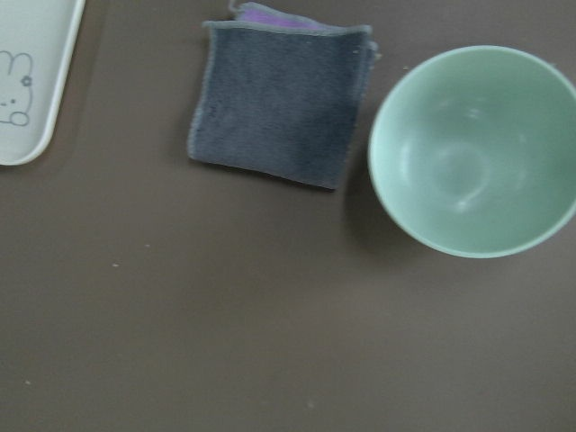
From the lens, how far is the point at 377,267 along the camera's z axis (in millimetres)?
317

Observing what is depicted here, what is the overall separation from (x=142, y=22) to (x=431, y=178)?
271 mm

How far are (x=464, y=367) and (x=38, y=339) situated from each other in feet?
1.12

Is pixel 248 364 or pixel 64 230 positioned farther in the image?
pixel 64 230

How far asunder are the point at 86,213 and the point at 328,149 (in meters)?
0.21

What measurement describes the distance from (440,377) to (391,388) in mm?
36

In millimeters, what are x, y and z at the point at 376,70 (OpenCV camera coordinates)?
(69, -113, 326)

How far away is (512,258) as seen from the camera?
306 mm

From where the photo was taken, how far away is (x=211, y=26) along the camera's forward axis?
33.1cm

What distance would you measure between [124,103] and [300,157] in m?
0.16

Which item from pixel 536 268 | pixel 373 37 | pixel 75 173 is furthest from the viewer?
pixel 75 173

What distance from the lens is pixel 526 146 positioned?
11.32 inches

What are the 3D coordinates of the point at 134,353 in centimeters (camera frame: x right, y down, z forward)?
(-12.5, 11.2, 33.5)

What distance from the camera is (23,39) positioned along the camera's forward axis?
0.36 metres

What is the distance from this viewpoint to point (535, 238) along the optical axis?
0.25 meters

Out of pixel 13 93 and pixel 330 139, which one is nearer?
pixel 330 139

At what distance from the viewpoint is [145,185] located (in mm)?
343

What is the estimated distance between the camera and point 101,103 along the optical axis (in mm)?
352

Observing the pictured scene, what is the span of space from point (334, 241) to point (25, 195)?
26.5 centimetres

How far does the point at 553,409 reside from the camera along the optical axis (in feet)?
0.97

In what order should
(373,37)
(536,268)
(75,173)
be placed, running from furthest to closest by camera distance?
(75,173) → (373,37) → (536,268)

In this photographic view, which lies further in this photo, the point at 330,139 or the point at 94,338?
the point at 94,338

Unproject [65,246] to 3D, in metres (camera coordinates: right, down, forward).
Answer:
(-0.187, 0.026, 0.348)
